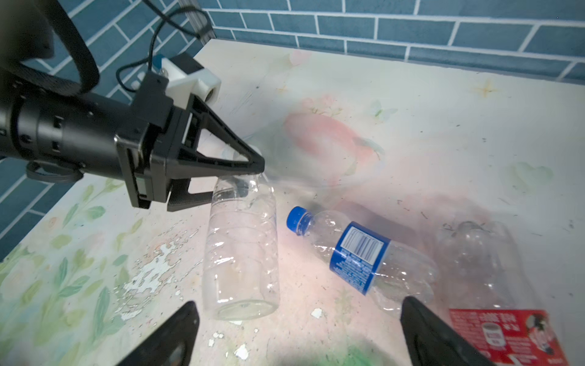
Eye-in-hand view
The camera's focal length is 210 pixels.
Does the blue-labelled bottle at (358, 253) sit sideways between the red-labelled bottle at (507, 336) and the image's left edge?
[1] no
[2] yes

2

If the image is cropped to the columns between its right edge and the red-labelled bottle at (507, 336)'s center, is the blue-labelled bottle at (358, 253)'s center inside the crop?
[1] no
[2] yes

1

